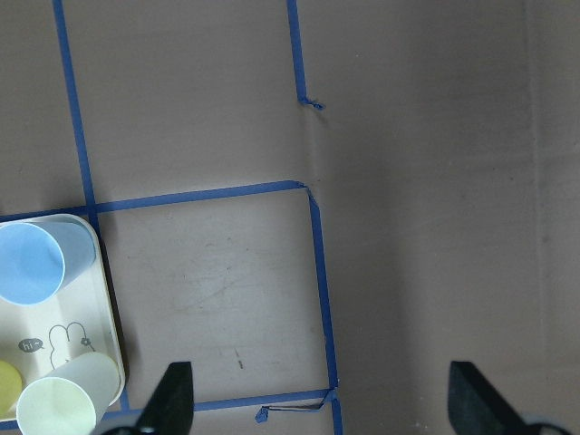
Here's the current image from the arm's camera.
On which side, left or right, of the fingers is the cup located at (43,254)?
Left.
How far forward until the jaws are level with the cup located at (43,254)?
0.286 meters.
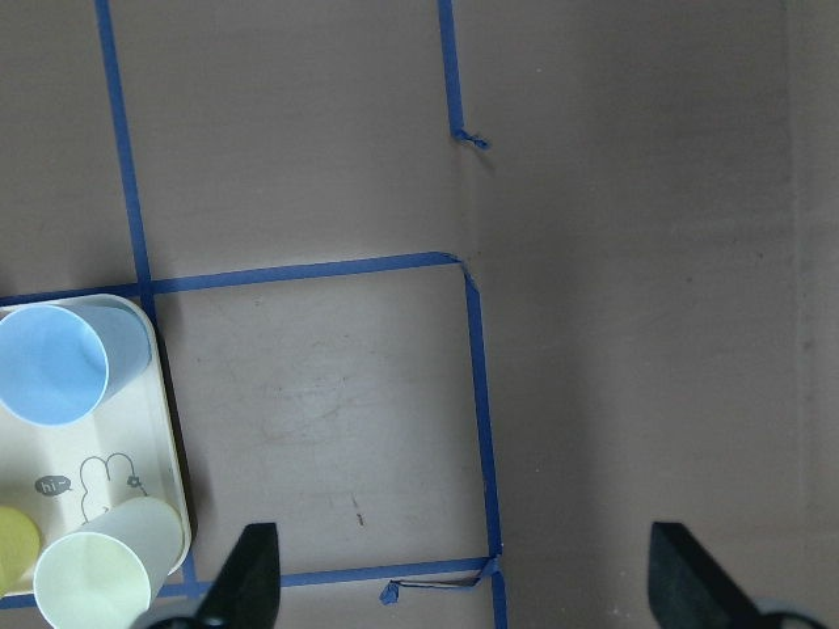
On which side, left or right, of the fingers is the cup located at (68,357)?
Left.
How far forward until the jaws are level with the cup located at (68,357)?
0.275 meters.
